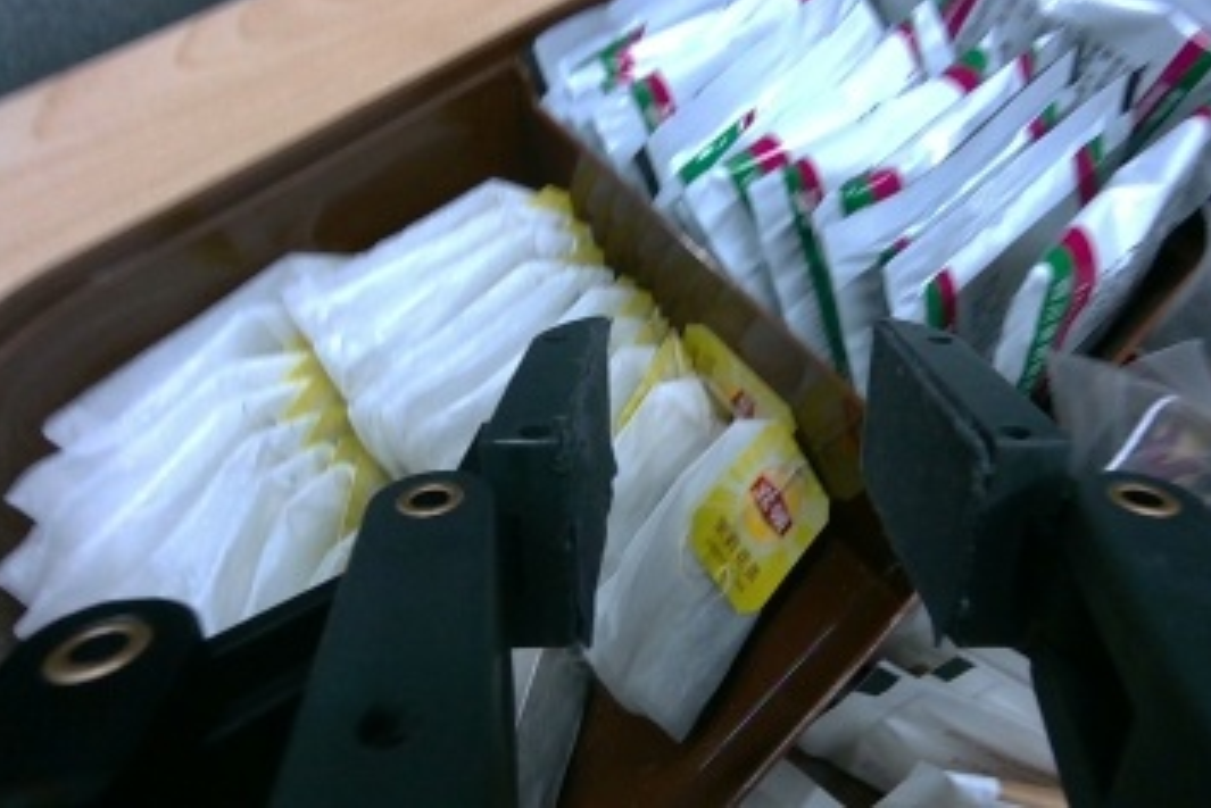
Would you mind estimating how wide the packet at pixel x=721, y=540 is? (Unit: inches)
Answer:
1.0 inches
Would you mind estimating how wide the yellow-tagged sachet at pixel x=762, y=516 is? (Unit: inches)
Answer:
0.8 inches
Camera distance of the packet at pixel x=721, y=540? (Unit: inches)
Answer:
5.4 inches
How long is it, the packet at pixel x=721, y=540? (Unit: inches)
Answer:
2.3 inches
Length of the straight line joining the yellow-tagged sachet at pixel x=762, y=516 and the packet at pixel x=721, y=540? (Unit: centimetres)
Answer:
0.9 centimetres
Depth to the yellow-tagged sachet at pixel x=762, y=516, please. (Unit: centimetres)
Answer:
14.0 centimetres
